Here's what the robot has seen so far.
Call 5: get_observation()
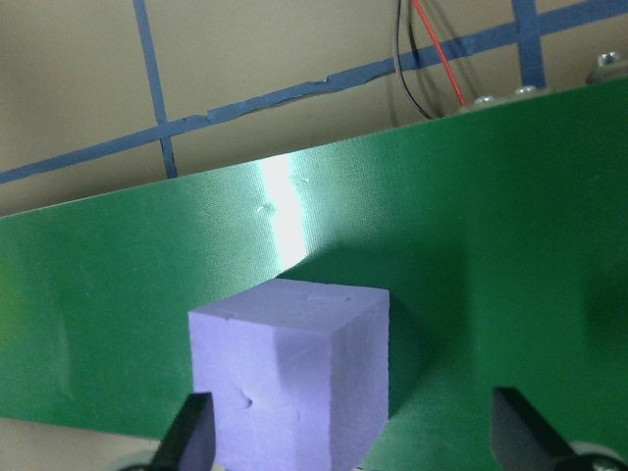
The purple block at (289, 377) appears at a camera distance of 0.155m.
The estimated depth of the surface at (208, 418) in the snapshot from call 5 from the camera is 0.138m.
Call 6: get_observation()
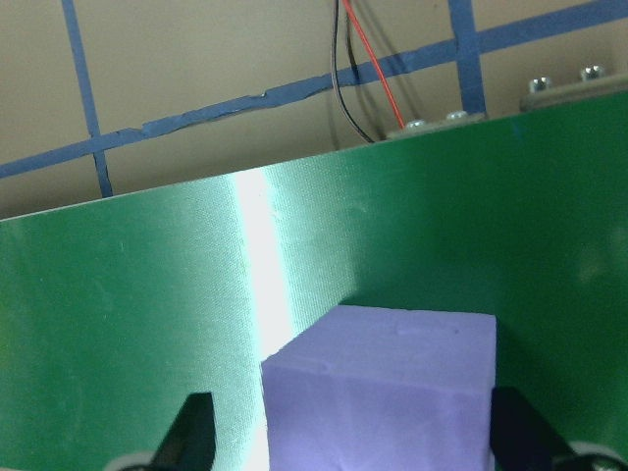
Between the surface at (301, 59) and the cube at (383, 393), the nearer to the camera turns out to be the cube at (383, 393).
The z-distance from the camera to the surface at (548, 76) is 0.194m.
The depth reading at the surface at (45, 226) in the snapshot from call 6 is 0.233m.
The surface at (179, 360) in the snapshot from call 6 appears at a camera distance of 0.211m.
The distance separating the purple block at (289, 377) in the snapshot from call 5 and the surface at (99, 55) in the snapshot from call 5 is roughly 0.299m.
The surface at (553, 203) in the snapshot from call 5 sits 0.159m from the camera.
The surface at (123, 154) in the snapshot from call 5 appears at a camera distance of 0.341m.
